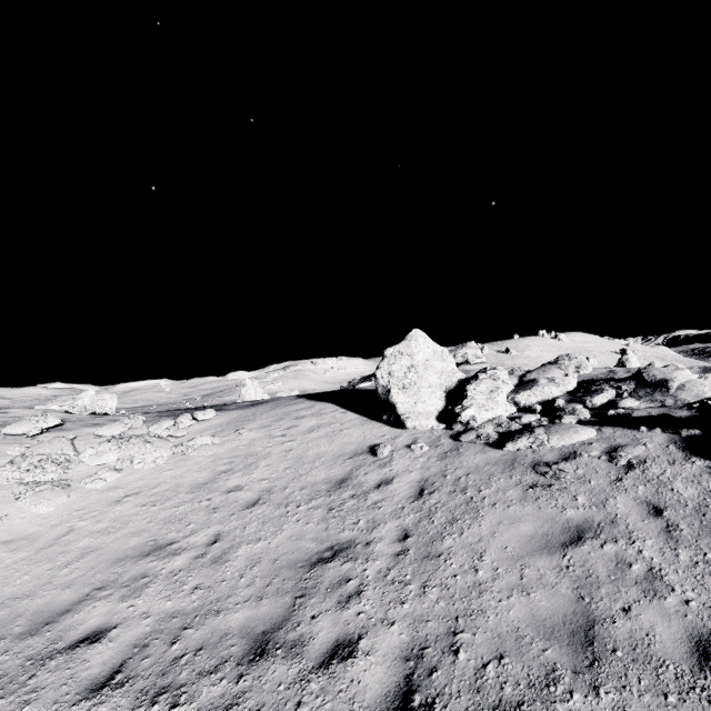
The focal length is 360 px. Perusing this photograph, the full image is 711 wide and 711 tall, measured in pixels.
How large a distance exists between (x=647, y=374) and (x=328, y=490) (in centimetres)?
903

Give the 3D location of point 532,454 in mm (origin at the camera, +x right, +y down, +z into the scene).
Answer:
(4128, 2316, 8281)

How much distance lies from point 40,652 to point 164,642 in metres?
1.98

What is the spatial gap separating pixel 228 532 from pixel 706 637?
7.82 m

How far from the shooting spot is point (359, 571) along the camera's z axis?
19.9 ft

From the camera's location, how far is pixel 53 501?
10.0 meters

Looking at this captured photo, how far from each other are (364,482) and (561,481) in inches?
171

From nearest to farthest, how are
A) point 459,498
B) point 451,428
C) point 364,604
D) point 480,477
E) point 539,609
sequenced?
1. point 539,609
2. point 364,604
3. point 459,498
4. point 480,477
5. point 451,428

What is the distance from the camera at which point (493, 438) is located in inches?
373

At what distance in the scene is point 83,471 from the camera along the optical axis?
11688 millimetres

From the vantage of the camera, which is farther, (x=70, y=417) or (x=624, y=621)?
(x=70, y=417)

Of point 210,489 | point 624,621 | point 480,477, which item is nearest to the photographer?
point 624,621

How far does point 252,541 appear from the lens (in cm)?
746

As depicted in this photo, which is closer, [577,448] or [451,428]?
[577,448]

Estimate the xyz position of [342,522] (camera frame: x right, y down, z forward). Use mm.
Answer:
(-270, 3529, 7504)

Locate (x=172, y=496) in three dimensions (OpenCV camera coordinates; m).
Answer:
(-5.03, 3.87, 9.78)

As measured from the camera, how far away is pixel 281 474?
10.2m

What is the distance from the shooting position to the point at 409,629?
4840 millimetres

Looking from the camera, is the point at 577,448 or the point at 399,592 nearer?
the point at 399,592

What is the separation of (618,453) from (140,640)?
925 cm

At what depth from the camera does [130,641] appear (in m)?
5.48

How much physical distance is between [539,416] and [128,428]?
50.3 ft

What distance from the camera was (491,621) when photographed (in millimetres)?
4664
